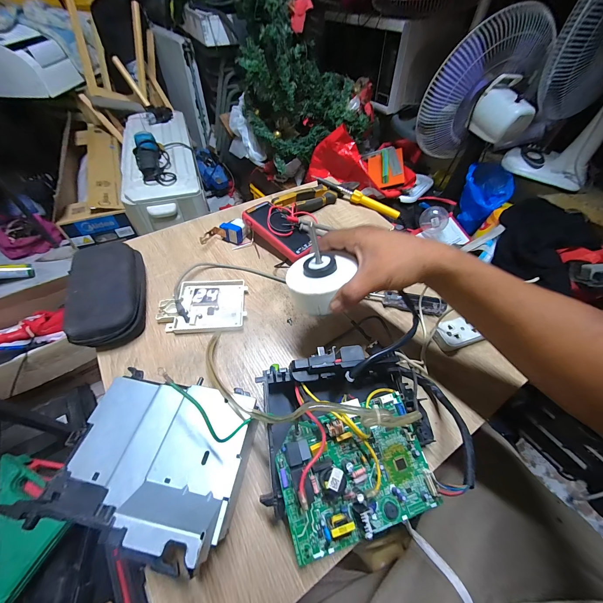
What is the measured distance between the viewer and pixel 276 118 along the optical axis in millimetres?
1191

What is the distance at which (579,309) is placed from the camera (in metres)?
0.25

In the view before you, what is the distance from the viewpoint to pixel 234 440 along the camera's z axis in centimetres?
27.1

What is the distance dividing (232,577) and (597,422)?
37.9 centimetres

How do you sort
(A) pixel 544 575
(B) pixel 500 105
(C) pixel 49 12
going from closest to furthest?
(A) pixel 544 575 < (B) pixel 500 105 < (C) pixel 49 12

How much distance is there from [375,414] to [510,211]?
0.98 metres

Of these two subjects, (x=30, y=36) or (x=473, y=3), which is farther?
(x=30, y=36)

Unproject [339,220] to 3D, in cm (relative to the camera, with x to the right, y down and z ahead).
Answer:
(8.5, -18.2, 59.4)

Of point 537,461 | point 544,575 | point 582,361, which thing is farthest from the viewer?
point 537,461

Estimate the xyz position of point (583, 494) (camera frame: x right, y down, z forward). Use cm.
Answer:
(97.3, 66.7, 90.8)

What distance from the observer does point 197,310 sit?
0.42 metres

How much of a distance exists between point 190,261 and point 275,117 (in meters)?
1.03

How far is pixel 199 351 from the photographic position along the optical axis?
394 mm

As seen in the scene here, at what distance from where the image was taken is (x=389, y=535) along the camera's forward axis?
1.823 ft

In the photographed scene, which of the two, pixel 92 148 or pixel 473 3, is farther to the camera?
pixel 92 148

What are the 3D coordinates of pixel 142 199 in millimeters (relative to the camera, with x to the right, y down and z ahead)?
(-561, -361, 928)

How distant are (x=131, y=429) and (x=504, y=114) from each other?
117.0 cm

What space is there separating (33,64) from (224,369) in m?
1.76

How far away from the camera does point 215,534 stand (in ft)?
0.74

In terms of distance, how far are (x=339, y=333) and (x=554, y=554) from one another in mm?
422

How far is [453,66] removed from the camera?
2.522 feet

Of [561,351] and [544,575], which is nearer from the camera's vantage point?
[561,351]

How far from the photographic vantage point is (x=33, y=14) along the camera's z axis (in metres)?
1.22
